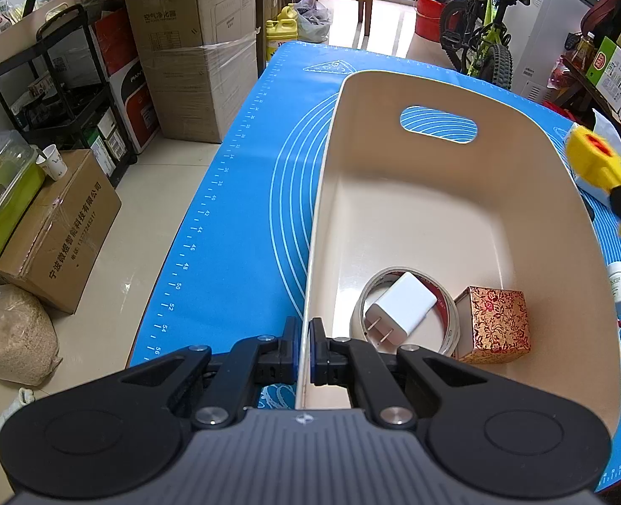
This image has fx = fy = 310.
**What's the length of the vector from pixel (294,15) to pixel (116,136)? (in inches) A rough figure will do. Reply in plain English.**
The segment joining pixel (294,15) and pixel (116,136) has a length of 43 in.

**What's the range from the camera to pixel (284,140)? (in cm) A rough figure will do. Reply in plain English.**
The distance between the lens and pixel (284,140) is 35 cm.

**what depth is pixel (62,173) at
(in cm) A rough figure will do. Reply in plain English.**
Pixel (62,173) sits 61 cm from the camera.

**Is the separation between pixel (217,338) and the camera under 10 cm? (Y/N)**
N

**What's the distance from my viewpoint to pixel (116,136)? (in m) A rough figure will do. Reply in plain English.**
From the viewpoint of this photo, pixel (116,136) is 0.83 m away.

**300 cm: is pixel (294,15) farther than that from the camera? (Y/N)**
N

